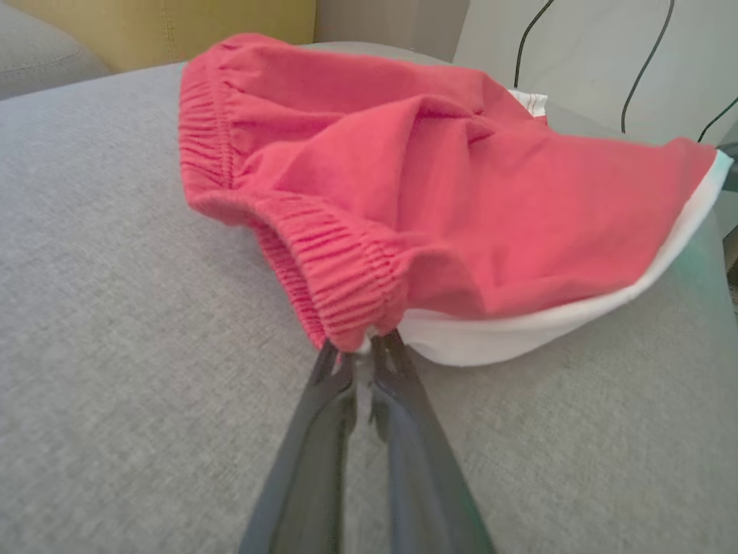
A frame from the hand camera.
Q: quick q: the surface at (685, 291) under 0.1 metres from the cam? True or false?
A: false
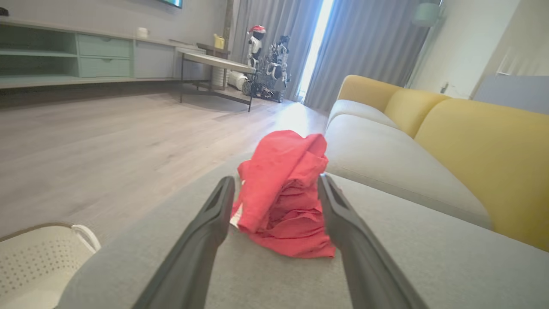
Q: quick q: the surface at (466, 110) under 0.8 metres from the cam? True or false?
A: false
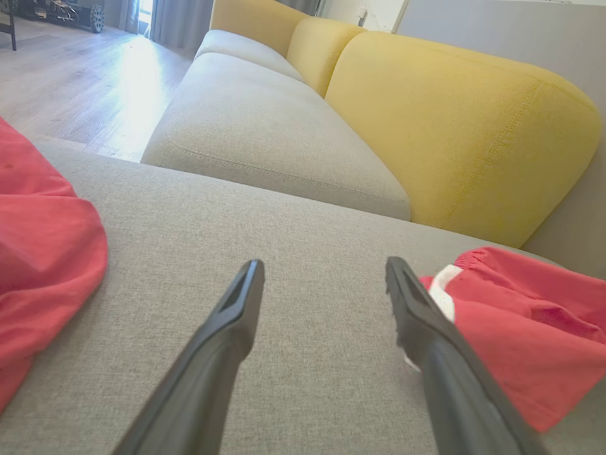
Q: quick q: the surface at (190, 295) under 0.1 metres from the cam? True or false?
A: false
